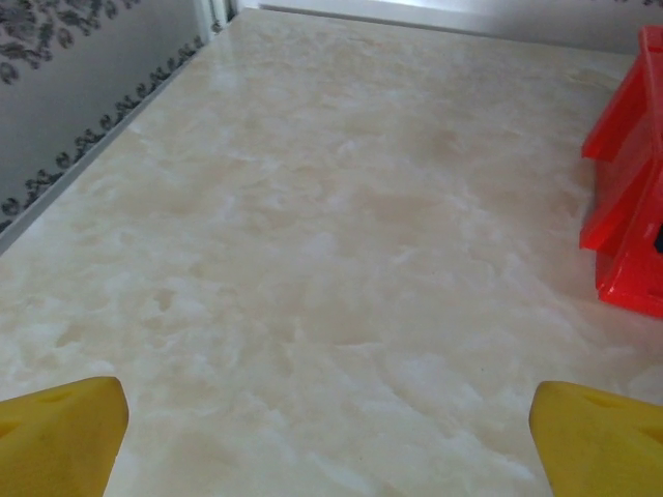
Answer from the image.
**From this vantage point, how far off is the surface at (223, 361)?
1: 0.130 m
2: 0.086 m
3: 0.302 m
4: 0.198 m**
4: 0.198 m

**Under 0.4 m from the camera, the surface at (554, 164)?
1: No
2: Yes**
2: Yes

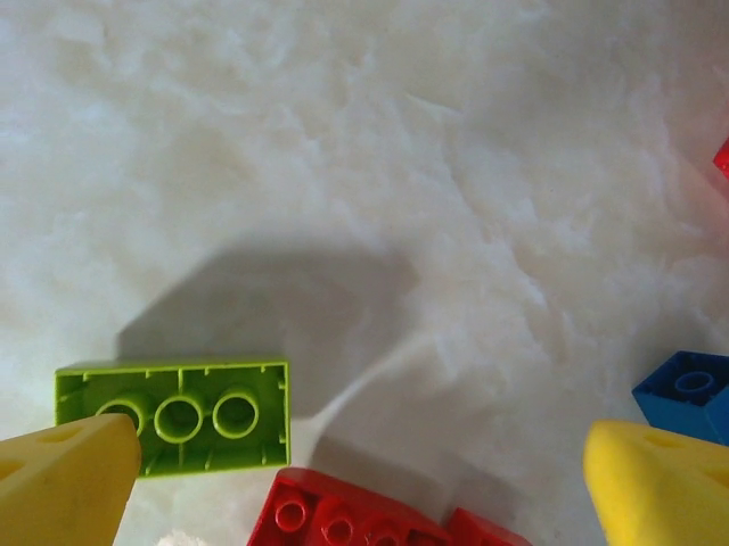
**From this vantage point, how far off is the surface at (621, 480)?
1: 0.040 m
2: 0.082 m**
2: 0.082 m

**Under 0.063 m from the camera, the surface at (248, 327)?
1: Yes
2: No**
2: No

